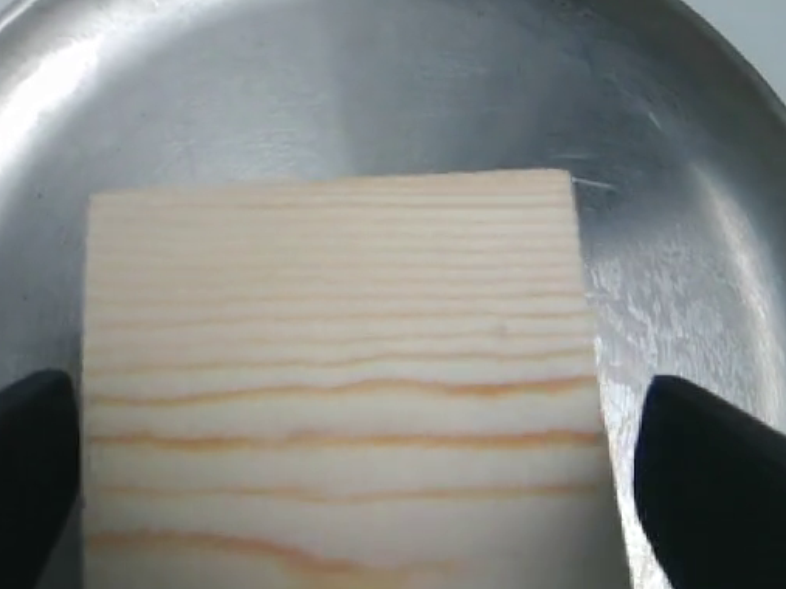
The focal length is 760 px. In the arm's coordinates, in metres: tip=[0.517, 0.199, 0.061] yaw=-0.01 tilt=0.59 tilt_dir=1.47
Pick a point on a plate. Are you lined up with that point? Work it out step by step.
Plate: pixel (216, 45)
Where the gripper would land: (357, 468)
Offset right in the picture ≈ -0.035 m
Offset up in the picture ≈ 0.114 m
Picture right, in the arm's axes = (cos(yaw), sin(yaw)) = (cos(-0.01), sin(-0.01)) = (1.000, -0.010)
Picture up, in the arm's axes = (-sin(yaw), cos(yaw)) = (0.010, 1.000)
Move = offset right × picture right + offset up × picture up = -0.035 × (1.000, -0.010) + 0.114 × (0.010, 1.000) = (-0.034, 0.114) m
Goal = tip + move = (0.517, 0.199) + (-0.034, 0.114) = (0.483, 0.313) m
Distance to move = √((-0.034)² + 0.114²) = 0.119 m
Lined up (within 0.02 m)? 0.119 ≥ 0.02, so no
